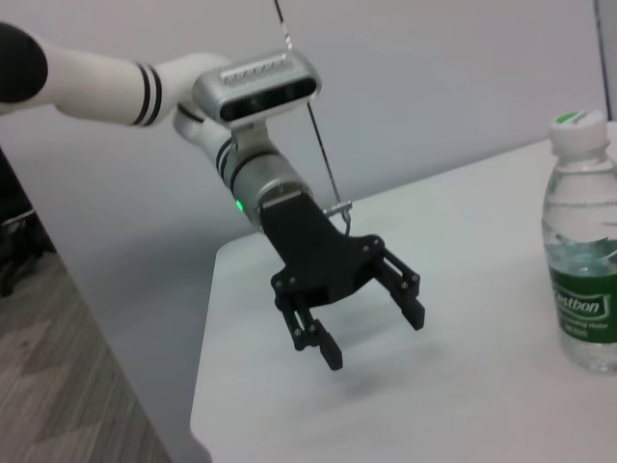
1. So how far away from us is point (389,351) in this picture?
1. 0.937 m 2. 0.269 m 3. 0.502 m 4. 0.144 m
3
2. How far from the camera would you say point (592,285) is?
1. 0.129 m 2. 0.376 m 3. 0.075 m 4. 0.220 m
2
3. Checking: how far is point (364,313) from my camera right now?
1. 0.569 m 2. 0.291 m
1
4. Between point (103,397) and point (231,37), what's the distance?
1. 1.697 m 2. 2.894 m 3. 0.995 m
1
5. Along the viewing direction, how far away is point (103,397)?
1. 3.223 m 2. 4.951 m 3. 7.605 m 4. 2.098 m
4
6. Can you estimate how far point (11,80) is from point (364,313)?
1. 0.358 m 2. 0.177 m
1
